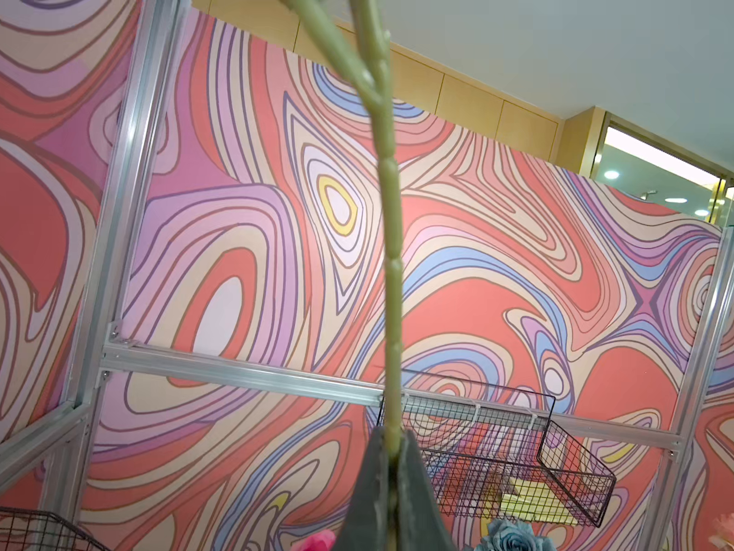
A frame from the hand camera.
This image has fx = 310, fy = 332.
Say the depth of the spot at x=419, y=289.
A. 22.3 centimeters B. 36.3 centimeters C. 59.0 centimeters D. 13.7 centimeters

C

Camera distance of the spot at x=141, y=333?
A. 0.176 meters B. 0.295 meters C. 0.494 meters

C

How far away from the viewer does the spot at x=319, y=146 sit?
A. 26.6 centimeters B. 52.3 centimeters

B

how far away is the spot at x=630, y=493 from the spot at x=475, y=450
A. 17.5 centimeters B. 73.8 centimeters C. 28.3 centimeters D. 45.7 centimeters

D

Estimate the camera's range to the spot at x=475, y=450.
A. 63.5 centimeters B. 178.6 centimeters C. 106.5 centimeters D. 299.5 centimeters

A

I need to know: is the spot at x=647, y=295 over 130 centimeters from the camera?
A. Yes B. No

B

